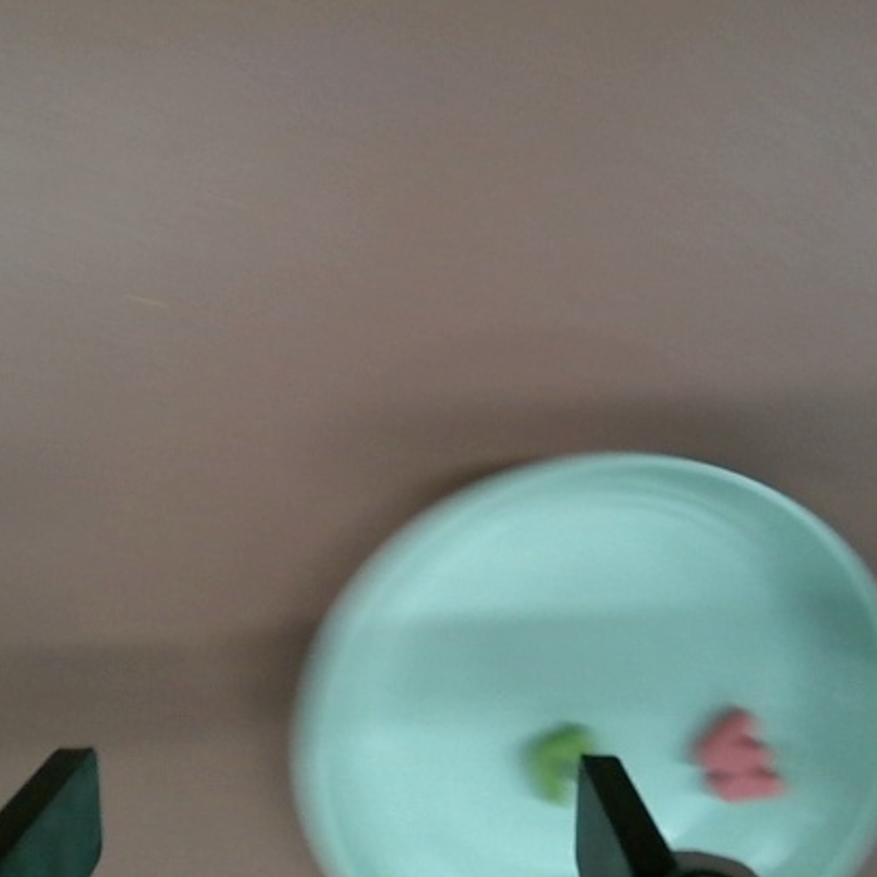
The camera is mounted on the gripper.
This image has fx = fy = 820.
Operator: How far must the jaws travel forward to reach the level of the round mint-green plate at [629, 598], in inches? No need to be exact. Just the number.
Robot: 4
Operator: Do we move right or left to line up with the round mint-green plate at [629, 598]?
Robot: right
